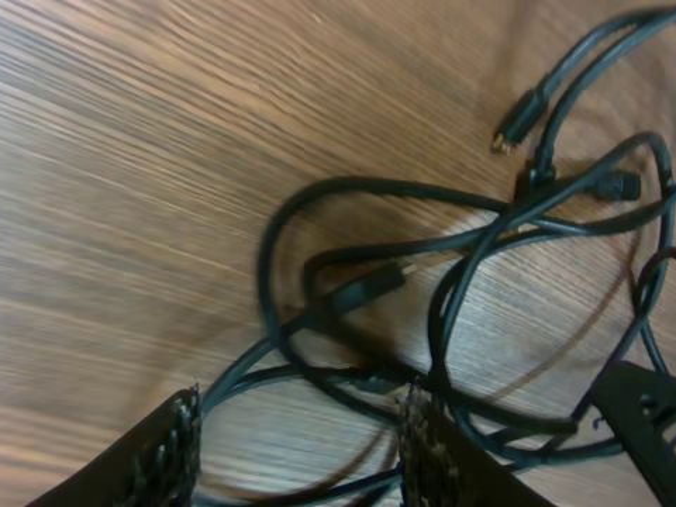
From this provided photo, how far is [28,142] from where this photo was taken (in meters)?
0.134

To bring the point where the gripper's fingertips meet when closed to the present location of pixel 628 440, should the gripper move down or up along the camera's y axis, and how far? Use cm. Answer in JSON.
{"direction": "down", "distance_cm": 2.9}

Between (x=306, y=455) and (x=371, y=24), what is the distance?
0.183 m

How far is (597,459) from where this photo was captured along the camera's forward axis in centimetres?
30.4

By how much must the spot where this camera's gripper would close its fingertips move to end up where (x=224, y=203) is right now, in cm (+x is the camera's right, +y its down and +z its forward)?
(-3.3, -5.2, 6.9)

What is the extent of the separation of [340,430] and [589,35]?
0.211 metres

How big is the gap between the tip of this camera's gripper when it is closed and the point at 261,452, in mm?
119

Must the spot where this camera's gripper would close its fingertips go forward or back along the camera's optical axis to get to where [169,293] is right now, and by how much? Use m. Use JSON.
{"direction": "forward", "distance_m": 0.069}

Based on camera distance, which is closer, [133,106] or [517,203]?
[133,106]

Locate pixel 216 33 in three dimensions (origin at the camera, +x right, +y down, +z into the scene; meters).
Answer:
(-0.040, -0.073, 0.148)

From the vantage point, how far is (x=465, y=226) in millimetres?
212

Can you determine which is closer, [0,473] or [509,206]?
[0,473]

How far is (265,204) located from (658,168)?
0.213m

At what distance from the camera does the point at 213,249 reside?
0.166 meters

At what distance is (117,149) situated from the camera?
0.475 feet

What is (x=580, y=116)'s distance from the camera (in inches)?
8.78

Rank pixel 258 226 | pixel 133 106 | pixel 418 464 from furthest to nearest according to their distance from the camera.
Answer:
pixel 258 226 → pixel 133 106 → pixel 418 464

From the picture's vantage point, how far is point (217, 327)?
175 millimetres

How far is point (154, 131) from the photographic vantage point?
0.148 metres

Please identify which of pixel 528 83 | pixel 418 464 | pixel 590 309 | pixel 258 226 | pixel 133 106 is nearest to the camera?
pixel 418 464

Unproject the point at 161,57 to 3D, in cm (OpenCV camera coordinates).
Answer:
(-5.7, -6.3, 14.3)

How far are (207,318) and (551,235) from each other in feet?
0.554

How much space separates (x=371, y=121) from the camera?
7.06 inches

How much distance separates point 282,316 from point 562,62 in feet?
0.546

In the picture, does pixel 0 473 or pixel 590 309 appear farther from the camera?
pixel 590 309

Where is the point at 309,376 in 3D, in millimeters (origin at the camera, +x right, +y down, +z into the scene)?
(-13, 53, 197)

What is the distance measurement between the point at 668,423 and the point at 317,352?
127 mm
